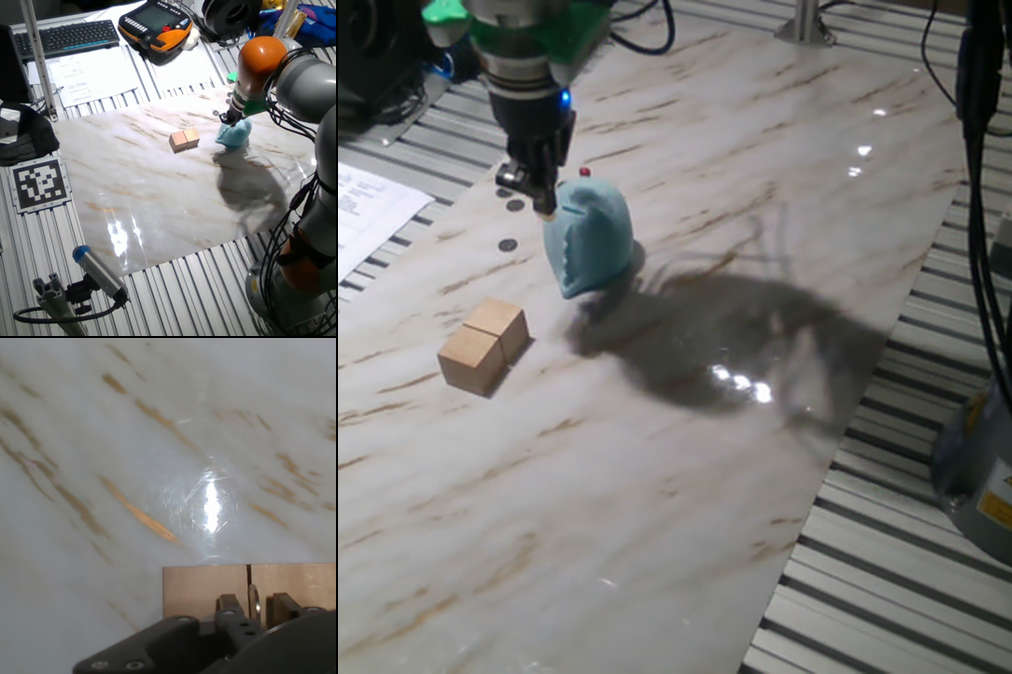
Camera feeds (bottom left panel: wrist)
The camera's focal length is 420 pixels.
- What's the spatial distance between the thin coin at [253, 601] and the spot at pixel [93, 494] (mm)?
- I'd say 128 mm.
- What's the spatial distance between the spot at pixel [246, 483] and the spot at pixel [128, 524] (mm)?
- I'd say 84 mm.
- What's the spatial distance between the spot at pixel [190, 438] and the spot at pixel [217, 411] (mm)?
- I'd say 26 mm.
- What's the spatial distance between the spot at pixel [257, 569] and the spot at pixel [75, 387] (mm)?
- I'd say 177 mm.
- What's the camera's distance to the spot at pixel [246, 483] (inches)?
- Estimated at 11 in.
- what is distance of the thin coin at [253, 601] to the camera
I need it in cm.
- About 22 cm from the camera.
